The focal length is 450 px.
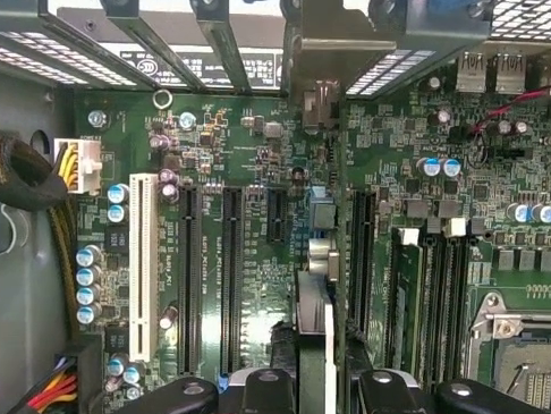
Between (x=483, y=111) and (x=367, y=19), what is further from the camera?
(x=483, y=111)

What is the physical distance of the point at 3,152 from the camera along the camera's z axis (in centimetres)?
15.1

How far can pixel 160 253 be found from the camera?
0.214 meters

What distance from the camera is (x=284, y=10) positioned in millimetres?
100

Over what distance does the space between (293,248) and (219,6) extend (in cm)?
13.4

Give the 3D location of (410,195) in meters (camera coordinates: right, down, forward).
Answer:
(0.065, -0.006, 0.213)

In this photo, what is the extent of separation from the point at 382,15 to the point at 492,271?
0.160m

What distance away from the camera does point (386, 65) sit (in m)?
0.133

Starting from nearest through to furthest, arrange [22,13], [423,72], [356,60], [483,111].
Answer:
[22,13], [356,60], [423,72], [483,111]

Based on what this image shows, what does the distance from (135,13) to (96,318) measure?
159 millimetres

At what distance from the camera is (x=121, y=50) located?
0.138 meters

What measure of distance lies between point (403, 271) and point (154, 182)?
0.406 feet

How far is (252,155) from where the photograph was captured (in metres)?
0.211

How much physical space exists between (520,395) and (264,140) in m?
0.181

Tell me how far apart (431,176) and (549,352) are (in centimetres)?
10.8

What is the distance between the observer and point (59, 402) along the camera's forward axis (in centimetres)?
19.2

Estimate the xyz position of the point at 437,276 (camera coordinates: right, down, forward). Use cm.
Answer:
(7.8, 3.3, 21.4)

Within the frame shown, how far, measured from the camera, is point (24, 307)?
18.6cm

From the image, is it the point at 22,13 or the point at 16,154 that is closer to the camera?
the point at 22,13

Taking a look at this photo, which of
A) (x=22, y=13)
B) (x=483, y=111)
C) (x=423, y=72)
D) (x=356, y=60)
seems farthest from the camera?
(x=483, y=111)

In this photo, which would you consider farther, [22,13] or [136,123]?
[136,123]

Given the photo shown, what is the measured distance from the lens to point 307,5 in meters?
0.100

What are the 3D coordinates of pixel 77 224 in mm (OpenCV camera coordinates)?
(-93, 8, 213)
